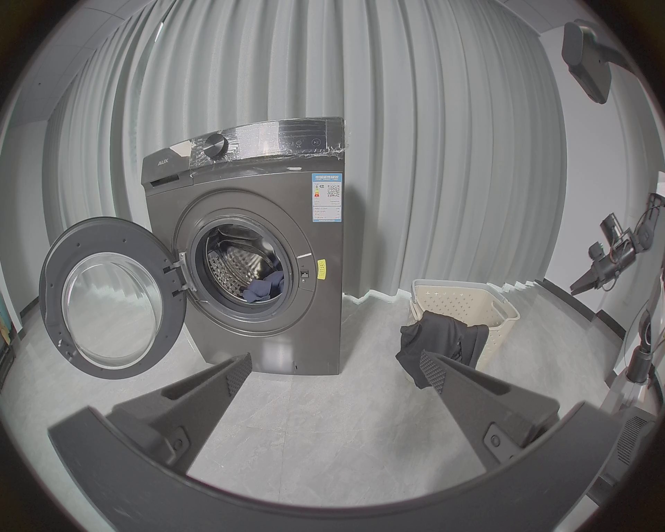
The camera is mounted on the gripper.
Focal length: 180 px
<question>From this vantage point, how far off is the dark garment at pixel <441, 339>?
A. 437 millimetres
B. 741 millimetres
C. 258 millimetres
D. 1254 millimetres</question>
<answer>A</answer>
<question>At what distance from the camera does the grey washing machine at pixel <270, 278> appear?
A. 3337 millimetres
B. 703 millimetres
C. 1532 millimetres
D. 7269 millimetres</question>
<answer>B</answer>
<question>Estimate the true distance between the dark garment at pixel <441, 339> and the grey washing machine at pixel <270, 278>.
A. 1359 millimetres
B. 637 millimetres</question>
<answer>B</answer>
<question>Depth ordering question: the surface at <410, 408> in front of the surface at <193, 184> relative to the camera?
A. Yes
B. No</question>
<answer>B</answer>
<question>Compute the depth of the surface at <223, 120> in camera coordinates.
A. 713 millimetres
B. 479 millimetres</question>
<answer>A</answer>
